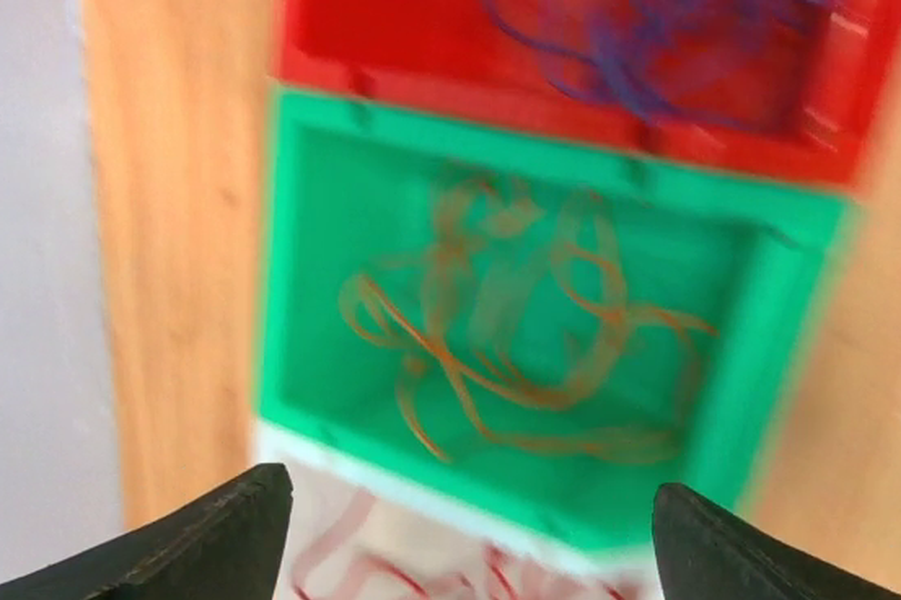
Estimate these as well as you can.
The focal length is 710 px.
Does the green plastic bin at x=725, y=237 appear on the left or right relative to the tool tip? Right
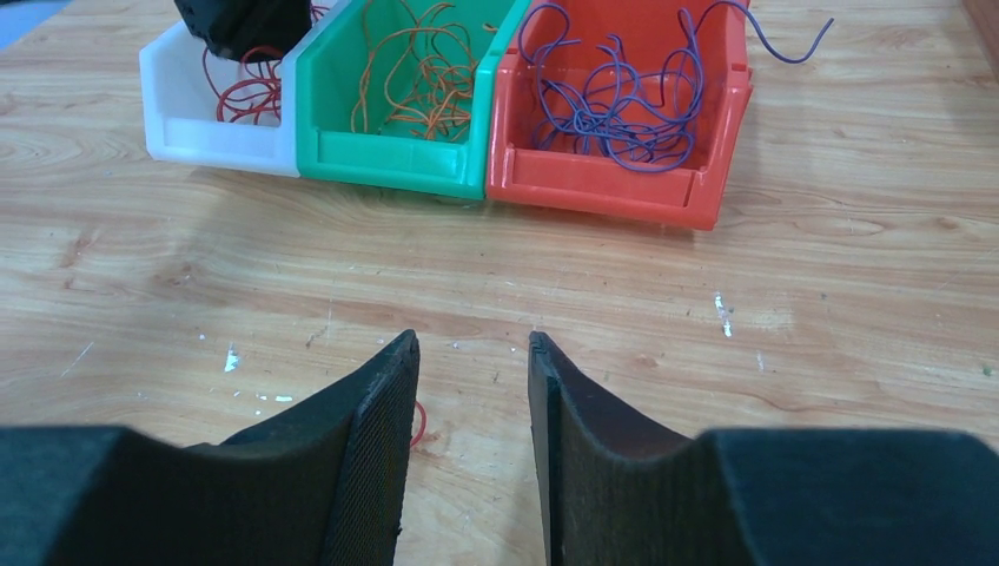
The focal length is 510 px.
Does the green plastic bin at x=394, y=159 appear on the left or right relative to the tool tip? Left
